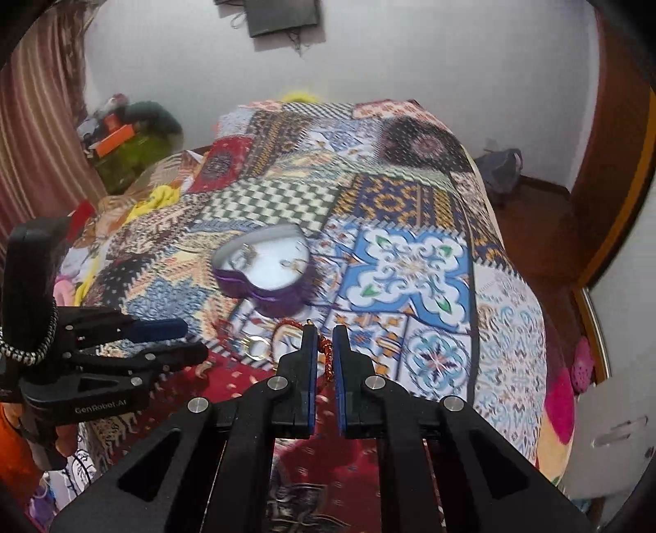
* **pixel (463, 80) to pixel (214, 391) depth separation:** 81 cm
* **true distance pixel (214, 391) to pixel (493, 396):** 23 cm
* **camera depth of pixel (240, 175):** 62 cm
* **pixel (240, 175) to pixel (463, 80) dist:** 140 cm
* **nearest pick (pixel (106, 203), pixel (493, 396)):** pixel (493, 396)
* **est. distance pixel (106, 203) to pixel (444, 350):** 133 cm
